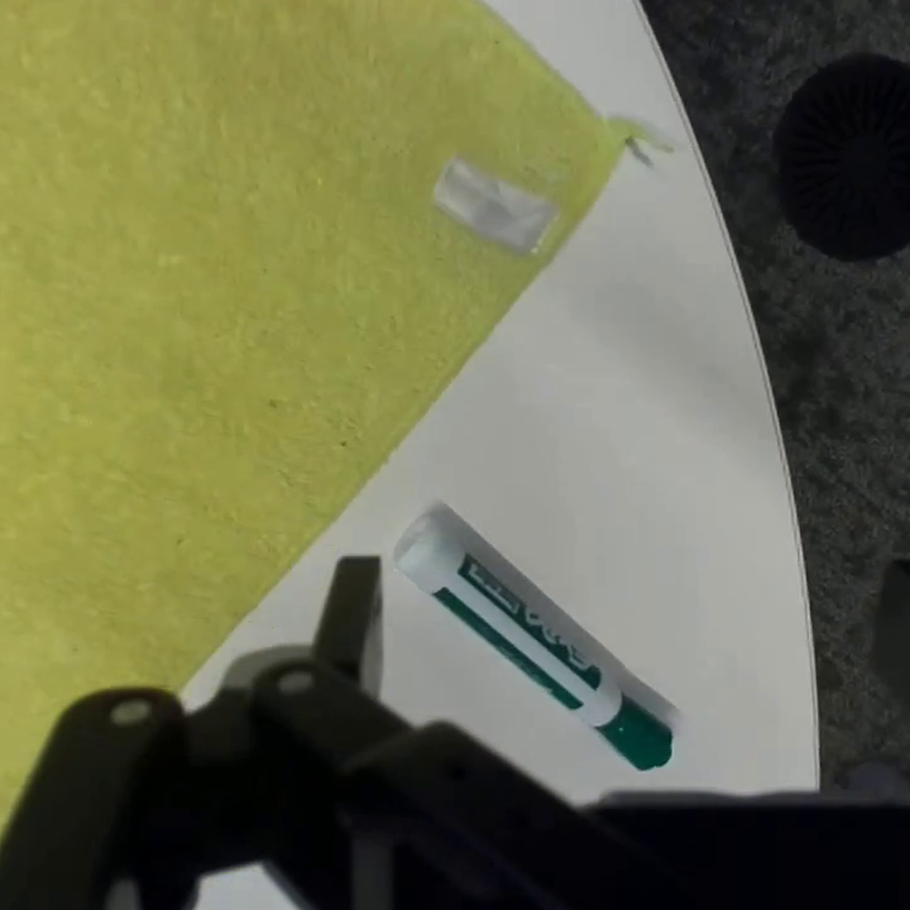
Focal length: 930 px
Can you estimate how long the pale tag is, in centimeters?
About 3.7 centimetres.
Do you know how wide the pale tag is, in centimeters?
About 1.9 centimetres.
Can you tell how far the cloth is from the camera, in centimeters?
About 28.1 centimetres.
